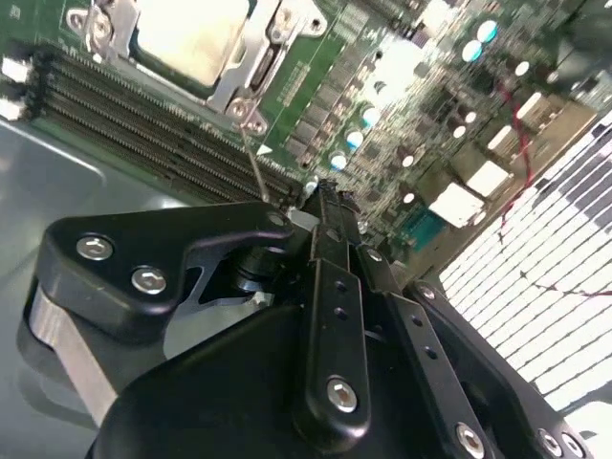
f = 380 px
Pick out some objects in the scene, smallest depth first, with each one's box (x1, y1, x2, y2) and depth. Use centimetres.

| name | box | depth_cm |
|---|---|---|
| thin red wire | [498, 84, 612, 297] | 18.0 |
| green computer motherboard | [0, 0, 607, 274] | 19.0 |

